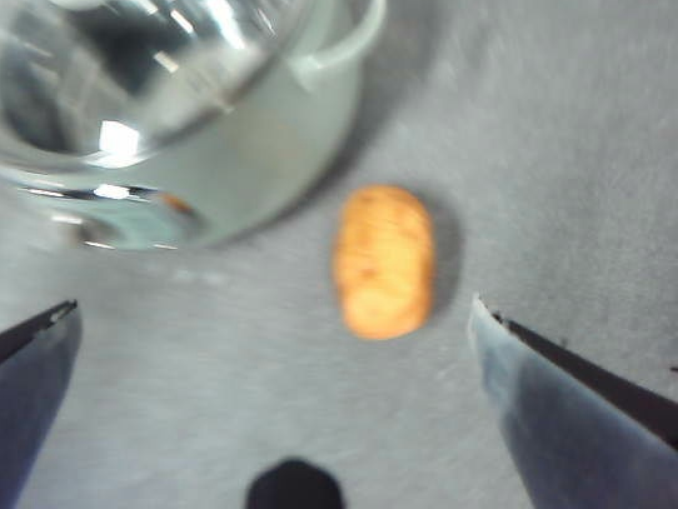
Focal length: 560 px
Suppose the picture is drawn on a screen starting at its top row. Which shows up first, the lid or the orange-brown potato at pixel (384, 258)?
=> The lid.
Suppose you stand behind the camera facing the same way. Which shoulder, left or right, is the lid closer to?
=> Left.
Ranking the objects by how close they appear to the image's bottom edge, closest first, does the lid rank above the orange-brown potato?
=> No.
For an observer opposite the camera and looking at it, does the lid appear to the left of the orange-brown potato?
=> No.
